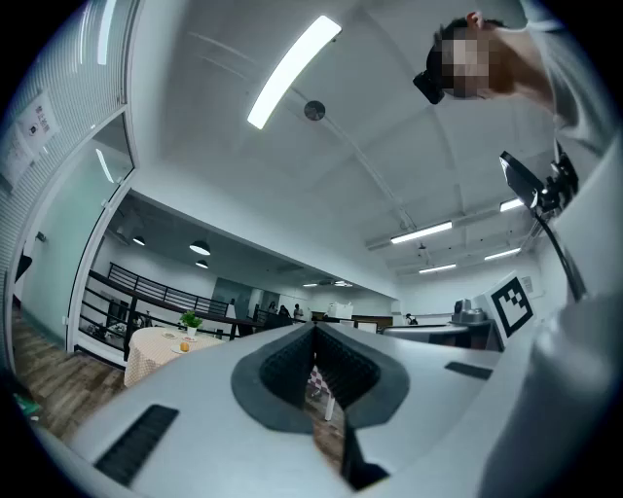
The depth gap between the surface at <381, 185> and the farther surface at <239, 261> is 4.3 metres.
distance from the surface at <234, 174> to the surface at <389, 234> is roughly 4.2 metres
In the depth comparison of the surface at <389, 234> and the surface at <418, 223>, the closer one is the surface at <418, 223>.
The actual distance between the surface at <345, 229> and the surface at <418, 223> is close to 2.0 metres.
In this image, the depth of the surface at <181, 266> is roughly 5.4 metres.
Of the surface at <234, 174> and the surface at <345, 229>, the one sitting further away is the surface at <345, 229>.
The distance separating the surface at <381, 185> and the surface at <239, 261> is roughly 6.9 metres.
